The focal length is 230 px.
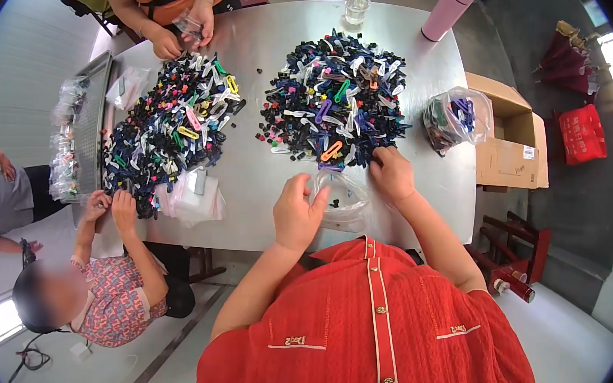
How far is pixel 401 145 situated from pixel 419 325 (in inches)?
16.26

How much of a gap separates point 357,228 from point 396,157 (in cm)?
19.0

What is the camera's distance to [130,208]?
497 millimetres

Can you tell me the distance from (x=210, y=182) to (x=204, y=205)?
59 millimetres

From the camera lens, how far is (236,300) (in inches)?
13.81

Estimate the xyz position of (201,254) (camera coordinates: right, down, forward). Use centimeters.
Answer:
(-58.9, 35.2, 115.6)

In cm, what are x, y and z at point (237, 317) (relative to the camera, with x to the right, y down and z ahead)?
(-11.5, 21.0, 33.2)

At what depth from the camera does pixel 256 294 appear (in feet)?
1.124

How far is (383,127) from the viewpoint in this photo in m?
0.482

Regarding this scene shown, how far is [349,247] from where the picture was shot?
414mm

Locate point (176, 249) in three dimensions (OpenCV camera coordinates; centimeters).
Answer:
(-53.7, 23.5, 82.2)

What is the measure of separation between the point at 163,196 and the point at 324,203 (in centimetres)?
44.6

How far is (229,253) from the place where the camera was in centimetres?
143.4

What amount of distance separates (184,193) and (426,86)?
68.0cm

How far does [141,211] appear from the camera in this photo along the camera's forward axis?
54.9 centimetres

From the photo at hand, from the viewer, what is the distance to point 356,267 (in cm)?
31.0

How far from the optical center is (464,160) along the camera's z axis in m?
0.476
